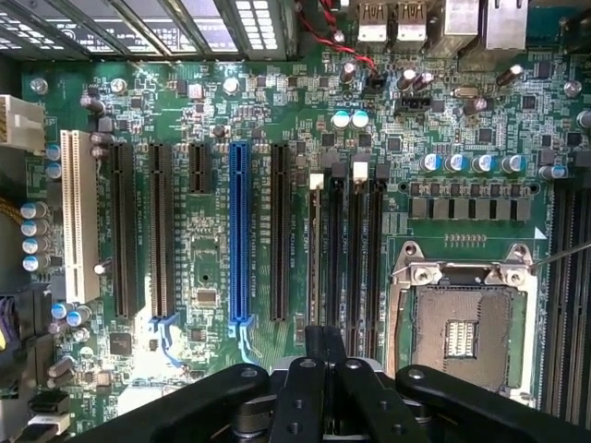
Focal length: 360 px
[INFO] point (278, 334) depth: 194 mm
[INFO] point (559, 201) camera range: 181 mm
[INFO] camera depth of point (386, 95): 183 mm
